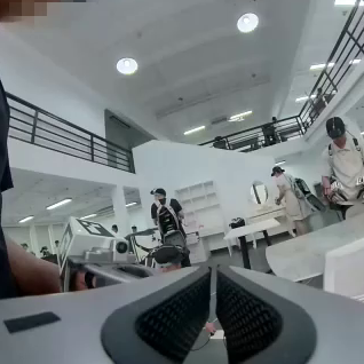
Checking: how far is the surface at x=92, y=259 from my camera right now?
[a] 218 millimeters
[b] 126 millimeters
[a] 218 millimeters
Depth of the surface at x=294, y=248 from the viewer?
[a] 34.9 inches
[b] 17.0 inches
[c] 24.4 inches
[a] 34.9 inches
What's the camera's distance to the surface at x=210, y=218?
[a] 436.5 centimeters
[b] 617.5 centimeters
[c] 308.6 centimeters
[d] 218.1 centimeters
[a] 436.5 centimeters
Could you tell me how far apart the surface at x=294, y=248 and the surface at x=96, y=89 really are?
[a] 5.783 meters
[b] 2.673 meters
[a] 5.783 meters
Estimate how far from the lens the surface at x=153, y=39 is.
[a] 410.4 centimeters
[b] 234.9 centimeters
[a] 410.4 centimeters
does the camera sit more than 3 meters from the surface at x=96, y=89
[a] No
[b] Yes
[b] Yes
